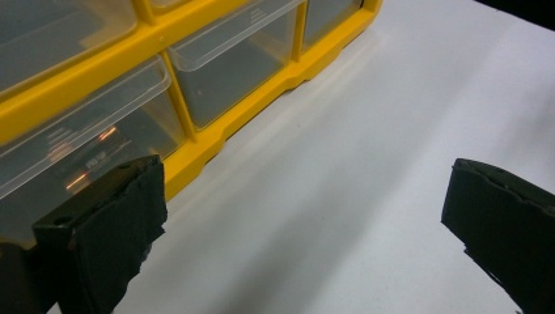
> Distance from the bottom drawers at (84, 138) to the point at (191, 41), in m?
I'd say 0.071 m.
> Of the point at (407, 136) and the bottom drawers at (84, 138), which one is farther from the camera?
The point at (407, 136) is deeper.
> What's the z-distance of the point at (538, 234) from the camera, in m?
Around 0.061 m.
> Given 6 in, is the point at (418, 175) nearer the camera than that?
No.
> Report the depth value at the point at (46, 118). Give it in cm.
11.4 cm.
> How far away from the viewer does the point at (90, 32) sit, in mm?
115 mm.
